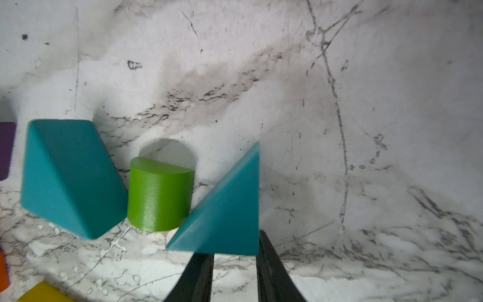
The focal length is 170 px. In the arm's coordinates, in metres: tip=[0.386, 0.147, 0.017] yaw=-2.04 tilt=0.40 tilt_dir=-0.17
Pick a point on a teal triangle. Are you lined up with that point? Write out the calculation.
Teal triangle: at (224, 219)
Going straight down, the gripper lands at: (237, 239)
Offset right in the picture: about -0.002 m
Offset up in the picture: about 0.026 m
Picture right, in the arm's axes = (cos(yaw), sin(yaw)) = (cos(-2.04), sin(-2.04)) = (-0.452, -0.892)
Picture up, in the arm's axes = (-sin(yaw), cos(yaw)) = (0.892, -0.452)
Move = offset right * picture right + offset up * picture up = -0.002 * (-0.452, -0.892) + 0.026 * (0.892, -0.452) = (0.024, -0.010) m
New position = tip + move = (0.386, 0.147) + (0.024, -0.010) = (0.410, 0.137) m
Length of the move = sqrt(0.024^2 + (-0.010)^2) = 0.026 m
Lined up (within 0.02 m)? 0.026 >= 0.02, so no
